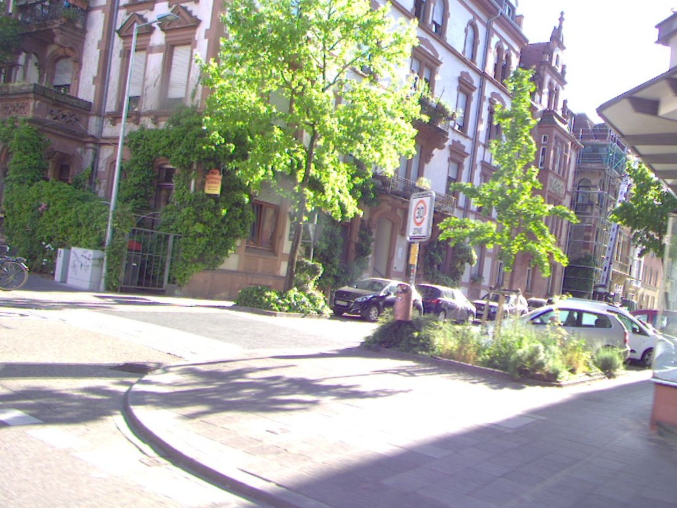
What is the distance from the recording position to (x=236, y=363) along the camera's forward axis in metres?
9.40

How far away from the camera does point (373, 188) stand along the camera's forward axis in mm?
25688

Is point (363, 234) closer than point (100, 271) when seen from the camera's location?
No

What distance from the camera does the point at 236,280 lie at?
21.0 metres

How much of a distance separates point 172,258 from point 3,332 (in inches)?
376

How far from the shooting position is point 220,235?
20.0 metres

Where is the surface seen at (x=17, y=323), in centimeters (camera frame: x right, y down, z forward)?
(-514, 111, 1100)

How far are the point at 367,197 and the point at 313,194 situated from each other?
276cm

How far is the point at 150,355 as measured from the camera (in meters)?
9.49

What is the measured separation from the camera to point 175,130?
19731mm

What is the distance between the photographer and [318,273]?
19909 mm

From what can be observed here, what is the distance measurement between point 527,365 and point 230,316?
27.1ft

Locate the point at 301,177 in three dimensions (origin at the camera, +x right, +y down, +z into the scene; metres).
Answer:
(-1.13, -2.42, 21.10)

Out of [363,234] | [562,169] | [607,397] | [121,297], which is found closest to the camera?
[607,397]

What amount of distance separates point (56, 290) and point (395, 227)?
48.1 feet

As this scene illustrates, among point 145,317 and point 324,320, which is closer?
point 145,317

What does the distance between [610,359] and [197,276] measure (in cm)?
1245

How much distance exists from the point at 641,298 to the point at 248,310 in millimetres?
60801

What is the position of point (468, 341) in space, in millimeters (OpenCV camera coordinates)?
(2402, 1552, 11137)

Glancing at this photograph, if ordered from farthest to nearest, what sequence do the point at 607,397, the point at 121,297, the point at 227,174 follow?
1. the point at 227,174
2. the point at 121,297
3. the point at 607,397

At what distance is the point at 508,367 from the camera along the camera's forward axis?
10678 millimetres

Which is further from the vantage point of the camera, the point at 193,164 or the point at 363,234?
the point at 363,234

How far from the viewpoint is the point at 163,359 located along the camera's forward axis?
9.34m
